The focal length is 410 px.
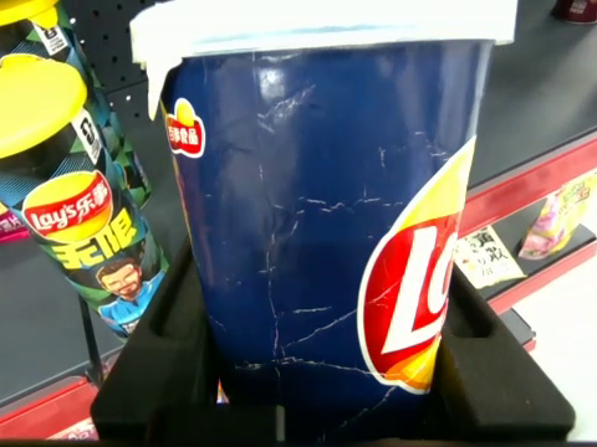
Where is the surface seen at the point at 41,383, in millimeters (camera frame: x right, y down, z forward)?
(-194, 121, 293)

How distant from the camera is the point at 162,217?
0.391 metres

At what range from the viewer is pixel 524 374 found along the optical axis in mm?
60

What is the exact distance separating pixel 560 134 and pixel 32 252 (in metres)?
0.552

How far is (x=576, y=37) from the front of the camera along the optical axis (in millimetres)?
573

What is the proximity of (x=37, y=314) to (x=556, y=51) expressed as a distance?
2.222ft

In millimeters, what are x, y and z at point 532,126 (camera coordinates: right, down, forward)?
(255, -106, 454)

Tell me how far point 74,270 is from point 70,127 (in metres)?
0.088

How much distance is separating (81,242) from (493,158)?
38.5cm

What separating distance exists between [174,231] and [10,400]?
18.3 centimetres

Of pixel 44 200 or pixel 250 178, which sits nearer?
pixel 250 178

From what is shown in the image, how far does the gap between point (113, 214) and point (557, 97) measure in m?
0.506

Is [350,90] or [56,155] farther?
[56,155]

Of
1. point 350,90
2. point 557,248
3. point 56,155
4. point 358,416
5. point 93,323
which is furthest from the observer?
point 557,248

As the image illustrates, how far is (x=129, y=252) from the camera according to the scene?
9.32 inches

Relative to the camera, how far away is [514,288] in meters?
0.797

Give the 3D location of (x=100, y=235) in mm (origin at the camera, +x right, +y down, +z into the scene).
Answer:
(-106, 6, 212)

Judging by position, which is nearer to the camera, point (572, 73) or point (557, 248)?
point (572, 73)

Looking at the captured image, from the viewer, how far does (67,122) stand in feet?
0.552

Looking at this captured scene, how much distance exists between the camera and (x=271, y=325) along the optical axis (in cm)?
6.2

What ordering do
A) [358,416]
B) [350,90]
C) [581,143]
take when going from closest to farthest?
[350,90], [358,416], [581,143]

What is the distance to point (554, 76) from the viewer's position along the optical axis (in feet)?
1.694

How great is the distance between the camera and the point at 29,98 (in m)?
0.172
